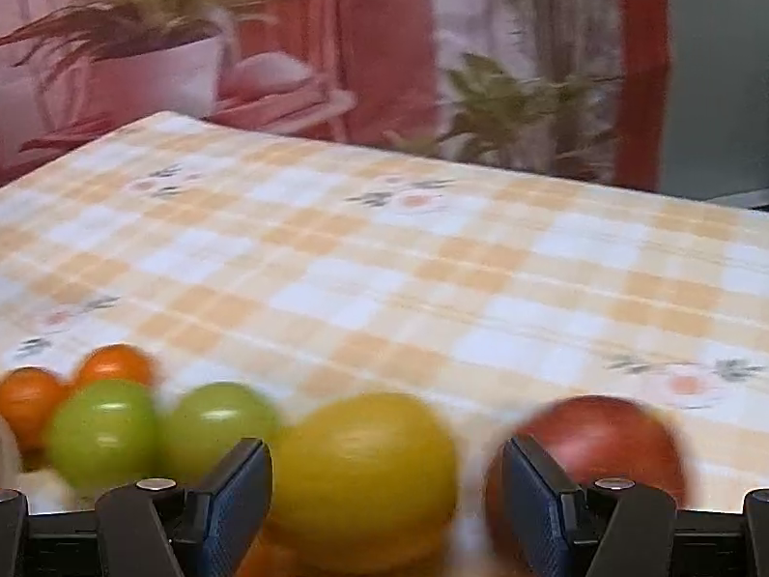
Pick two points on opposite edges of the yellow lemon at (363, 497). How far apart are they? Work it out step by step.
Real size: about 5.6 cm
Edges: (361, 576), (367, 393)
Size in pixels = sqrt((367 - 361)^2 + (576 - 393)^2) = 183 px
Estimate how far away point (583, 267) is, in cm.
37.4
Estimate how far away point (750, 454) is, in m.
0.242
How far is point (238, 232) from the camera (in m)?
0.443
